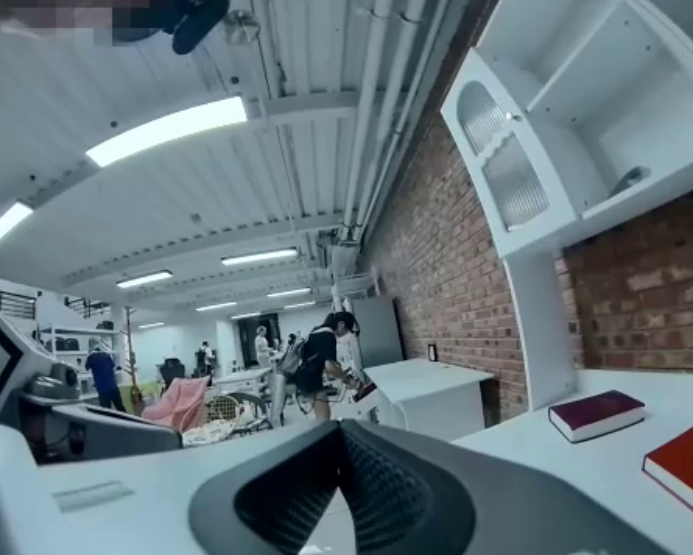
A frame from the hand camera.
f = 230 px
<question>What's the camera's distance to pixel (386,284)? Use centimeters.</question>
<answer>295 cm</answer>
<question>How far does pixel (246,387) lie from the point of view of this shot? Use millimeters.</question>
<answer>2689 mm</answer>
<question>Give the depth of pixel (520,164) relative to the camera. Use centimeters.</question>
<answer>54 cm</answer>
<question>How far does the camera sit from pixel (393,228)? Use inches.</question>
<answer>97 in</answer>
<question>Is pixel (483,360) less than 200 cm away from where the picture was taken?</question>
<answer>Yes</answer>
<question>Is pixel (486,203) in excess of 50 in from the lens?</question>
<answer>No</answer>
